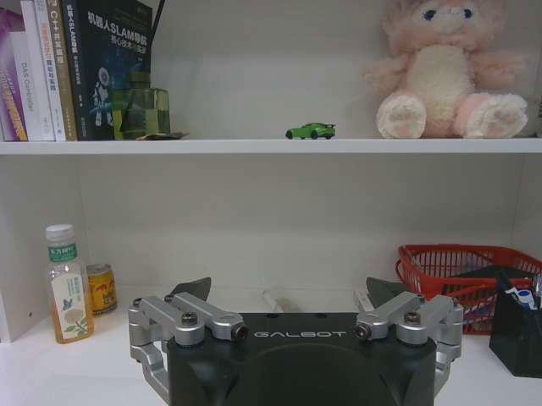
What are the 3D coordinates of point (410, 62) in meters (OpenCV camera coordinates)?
(0.235, -0.247, 0.563)

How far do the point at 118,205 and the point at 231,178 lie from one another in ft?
0.898

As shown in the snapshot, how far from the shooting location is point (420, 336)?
12.8 centimetres

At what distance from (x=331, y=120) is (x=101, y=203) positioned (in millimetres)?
548

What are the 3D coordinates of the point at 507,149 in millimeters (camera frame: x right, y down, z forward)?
(319, -78, 447)

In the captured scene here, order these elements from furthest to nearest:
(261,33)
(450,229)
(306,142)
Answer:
(450,229), (261,33), (306,142)

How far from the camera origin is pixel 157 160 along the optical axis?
0.730m

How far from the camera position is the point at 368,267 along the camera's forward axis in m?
0.748

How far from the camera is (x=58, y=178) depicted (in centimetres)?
68.9

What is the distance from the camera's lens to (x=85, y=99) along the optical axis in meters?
0.527

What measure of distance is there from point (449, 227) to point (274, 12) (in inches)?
22.54

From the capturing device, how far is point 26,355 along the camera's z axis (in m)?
0.543

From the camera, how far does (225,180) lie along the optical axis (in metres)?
0.729

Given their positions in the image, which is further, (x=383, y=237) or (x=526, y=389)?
(x=383, y=237)

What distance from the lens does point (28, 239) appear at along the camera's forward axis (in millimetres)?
609

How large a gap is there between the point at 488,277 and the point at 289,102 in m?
0.531

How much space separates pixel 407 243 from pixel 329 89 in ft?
1.217

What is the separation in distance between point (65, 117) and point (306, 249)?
52.2cm

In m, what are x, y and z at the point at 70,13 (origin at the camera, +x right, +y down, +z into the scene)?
(-0.304, -0.294, 0.499)

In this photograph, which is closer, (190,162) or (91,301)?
(91,301)

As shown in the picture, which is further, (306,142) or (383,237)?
(383,237)

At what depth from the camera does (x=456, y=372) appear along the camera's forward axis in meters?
0.498

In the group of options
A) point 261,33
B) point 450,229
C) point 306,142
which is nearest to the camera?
point 306,142
